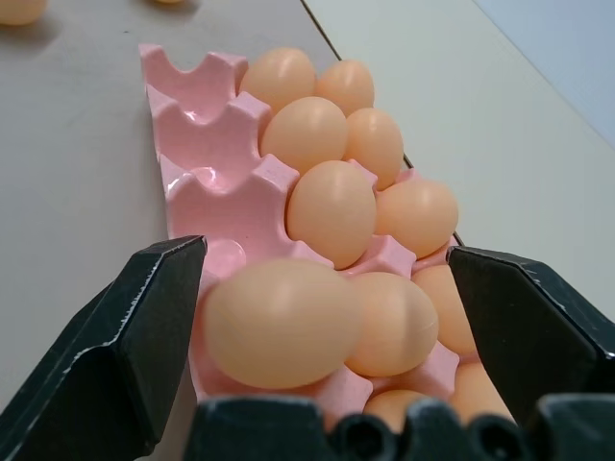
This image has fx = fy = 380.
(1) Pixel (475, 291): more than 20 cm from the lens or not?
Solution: nope
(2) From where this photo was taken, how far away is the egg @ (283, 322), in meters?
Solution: Around 0.108 m.
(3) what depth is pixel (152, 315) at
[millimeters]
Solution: The depth is 66 mm.
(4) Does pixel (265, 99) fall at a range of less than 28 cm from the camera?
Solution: yep
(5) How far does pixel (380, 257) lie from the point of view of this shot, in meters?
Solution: 0.158 m, roughly.
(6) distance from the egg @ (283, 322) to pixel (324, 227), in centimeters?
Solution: It comes to 5.2 cm.
